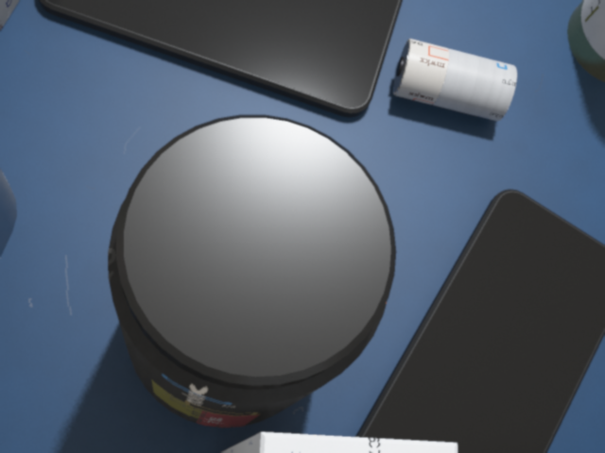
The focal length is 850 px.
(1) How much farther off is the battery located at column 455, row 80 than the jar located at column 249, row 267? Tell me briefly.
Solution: Just about 15.2 cm.
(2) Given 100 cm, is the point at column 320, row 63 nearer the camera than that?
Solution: yes
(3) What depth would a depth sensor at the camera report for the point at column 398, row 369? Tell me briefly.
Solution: Depth: 35.0 cm.
